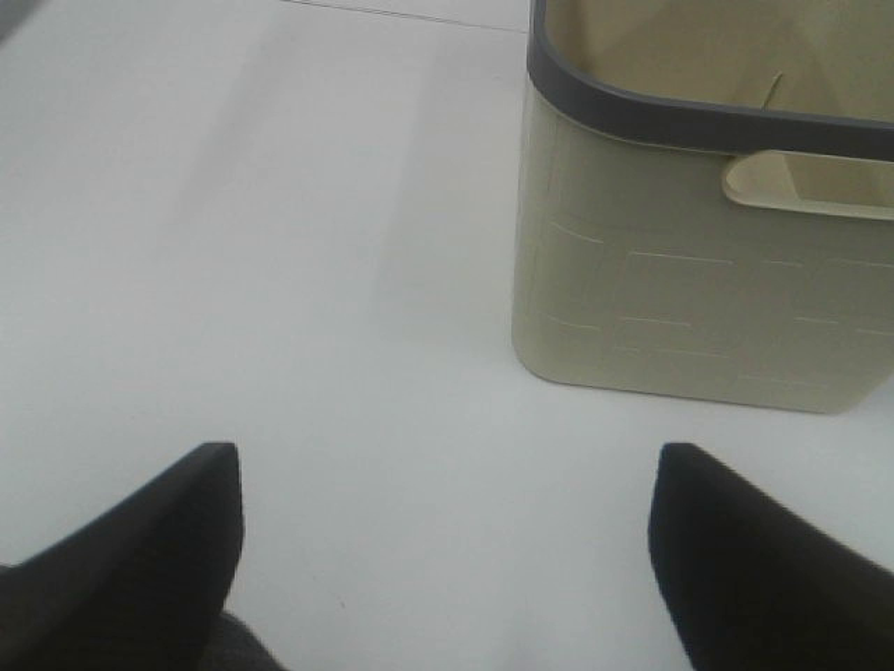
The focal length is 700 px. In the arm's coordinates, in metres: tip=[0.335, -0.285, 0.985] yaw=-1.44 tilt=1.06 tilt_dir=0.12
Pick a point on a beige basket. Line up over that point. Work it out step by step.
Beige basket: at (672, 294)
Spot straight below the gripper: below the image
Error right in the image: about 0.116 m
Error up in the image: about 0.170 m
Image right, in the arm's axes = (cos(yaw), sin(yaw)) = (cos(-1.44), sin(-1.44)) = (0.130, -0.991)
Image up, in the arm's axes = (-sin(yaw), cos(yaw)) = (0.991, 0.130)
Move = error right * image right + error up * image up = 0.116 * (0.130, -0.991) + 0.170 * (0.991, 0.130) = (0.184, -0.093) m
New position = tip + move = (0.335, -0.285) + (0.184, -0.093) = (0.519, -0.378) m
Length of the move = sqrt(0.184^2 + (-0.093)^2) = 0.206 m
Lined up already (within 0.02 m)? 0.206 >= 0.02, so no
